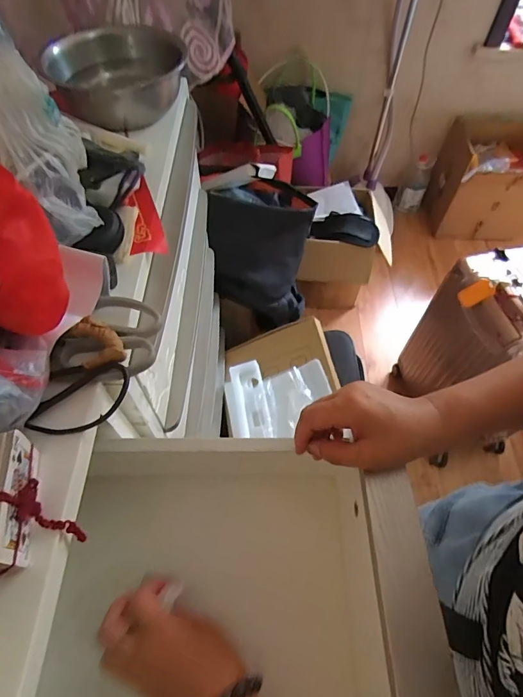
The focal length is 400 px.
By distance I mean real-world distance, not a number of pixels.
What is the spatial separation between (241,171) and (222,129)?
85.0 centimetres

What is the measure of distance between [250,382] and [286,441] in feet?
2.380

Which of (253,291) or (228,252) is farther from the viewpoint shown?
(253,291)

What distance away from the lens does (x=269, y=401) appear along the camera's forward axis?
1.079 meters

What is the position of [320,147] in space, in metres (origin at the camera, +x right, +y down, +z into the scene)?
(0.208, -0.715, 1.419)

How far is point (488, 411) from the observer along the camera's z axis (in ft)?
1.099

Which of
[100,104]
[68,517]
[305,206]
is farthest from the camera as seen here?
[305,206]

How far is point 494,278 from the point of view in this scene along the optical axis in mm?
967

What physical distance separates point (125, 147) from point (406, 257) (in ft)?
5.168

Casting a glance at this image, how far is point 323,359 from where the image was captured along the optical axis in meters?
1.106

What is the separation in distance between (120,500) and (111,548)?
0.164 feet

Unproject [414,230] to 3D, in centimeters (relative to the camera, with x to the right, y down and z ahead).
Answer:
(72.3, -55.6, 189.3)

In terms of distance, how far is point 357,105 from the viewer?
59.01 inches

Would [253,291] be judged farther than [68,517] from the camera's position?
Yes

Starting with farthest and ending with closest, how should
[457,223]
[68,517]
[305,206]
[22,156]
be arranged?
[457,223] → [305,206] → [22,156] → [68,517]

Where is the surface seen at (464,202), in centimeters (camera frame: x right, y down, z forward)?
(83.1, -59.7, 163.9)

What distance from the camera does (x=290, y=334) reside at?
1.144 meters

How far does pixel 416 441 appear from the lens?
0.329m

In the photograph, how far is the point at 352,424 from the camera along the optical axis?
33.3 cm

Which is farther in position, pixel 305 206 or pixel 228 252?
pixel 305 206

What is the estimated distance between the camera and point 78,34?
0.577 meters

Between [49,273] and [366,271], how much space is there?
1.290 m

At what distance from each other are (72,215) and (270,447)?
11.91 inches
